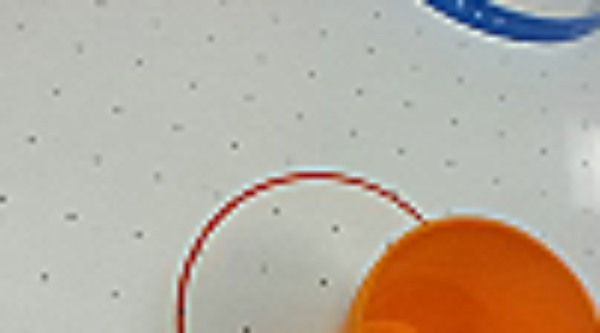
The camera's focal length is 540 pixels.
1. Pixel (305, 306) — depth?
[a] 16.9 inches
[b] 33.6 inches
[c] 8.5 inches
c
2. Depth estimate for pixel (127, 199), please.
[a] 1.5 inches
[b] 4.9 inches
[c] 2.7 inches
[d] 8.8 inches
d
3. How much distance separates the camera from pixel (193, 92)?
[a] 9.9 inches
[b] 19.9 inches
a
